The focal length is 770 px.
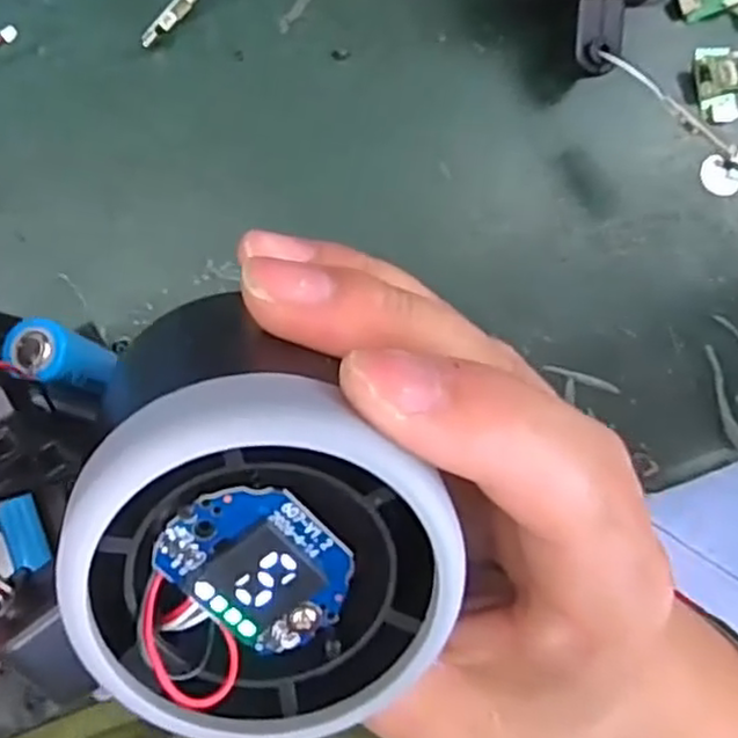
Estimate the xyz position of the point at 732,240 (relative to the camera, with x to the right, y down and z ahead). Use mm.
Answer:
(141, -54, 338)

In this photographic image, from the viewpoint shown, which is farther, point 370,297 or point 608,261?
point 608,261

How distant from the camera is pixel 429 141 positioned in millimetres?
314

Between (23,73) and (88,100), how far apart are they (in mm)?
28

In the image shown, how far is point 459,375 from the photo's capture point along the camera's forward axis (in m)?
0.107

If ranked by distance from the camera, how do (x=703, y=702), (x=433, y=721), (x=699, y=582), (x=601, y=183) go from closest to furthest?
(x=433, y=721), (x=703, y=702), (x=601, y=183), (x=699, y=582)

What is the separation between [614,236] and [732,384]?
0.073 m

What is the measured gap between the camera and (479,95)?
31.9cm

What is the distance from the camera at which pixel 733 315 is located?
33.9cm

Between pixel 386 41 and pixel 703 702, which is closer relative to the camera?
pixel 703 702

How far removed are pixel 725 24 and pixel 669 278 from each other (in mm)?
112

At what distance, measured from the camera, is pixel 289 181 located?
0.305 metres

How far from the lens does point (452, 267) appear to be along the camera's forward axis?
315mm

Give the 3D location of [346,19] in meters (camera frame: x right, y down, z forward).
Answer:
(-0.010, -0.144, 0.308)

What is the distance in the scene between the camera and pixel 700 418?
337 mm

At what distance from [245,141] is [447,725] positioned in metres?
0.222

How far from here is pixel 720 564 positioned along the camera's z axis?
1.771 ft

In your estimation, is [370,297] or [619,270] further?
[619,270]

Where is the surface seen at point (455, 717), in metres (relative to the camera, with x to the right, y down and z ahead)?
(0.015, 0.066, 0.162)

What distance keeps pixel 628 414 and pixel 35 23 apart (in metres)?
0.283

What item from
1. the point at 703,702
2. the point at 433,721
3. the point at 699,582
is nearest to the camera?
the point at 433,721

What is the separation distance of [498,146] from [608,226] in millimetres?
55

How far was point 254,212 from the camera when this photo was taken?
30.3 centimetres
